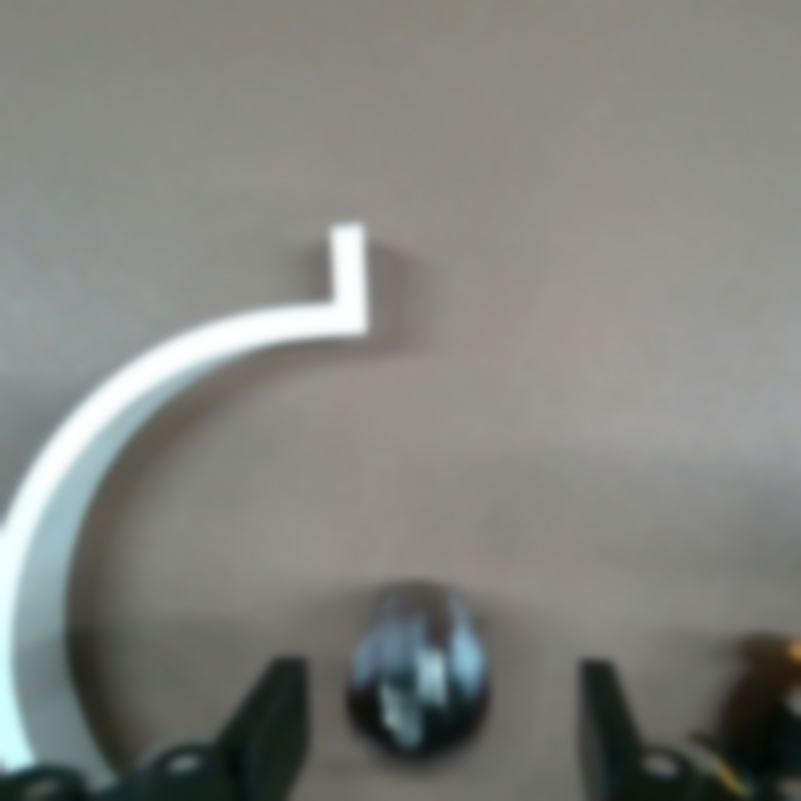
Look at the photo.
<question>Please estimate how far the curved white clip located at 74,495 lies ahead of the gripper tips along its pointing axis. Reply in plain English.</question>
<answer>1.0 cm along the approach axis.</answer>
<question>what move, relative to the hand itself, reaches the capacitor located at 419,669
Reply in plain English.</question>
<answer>Looks like 0.3 cm to the left, 1.9 cm up and 1.6 cm back.</answer>
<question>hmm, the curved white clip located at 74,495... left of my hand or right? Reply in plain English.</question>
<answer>The curved white clip located at 74,495? left.</answer>
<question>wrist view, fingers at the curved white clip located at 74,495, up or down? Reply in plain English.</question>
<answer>Shift up, then it points at the curved white clip located at 74,495.</answer>
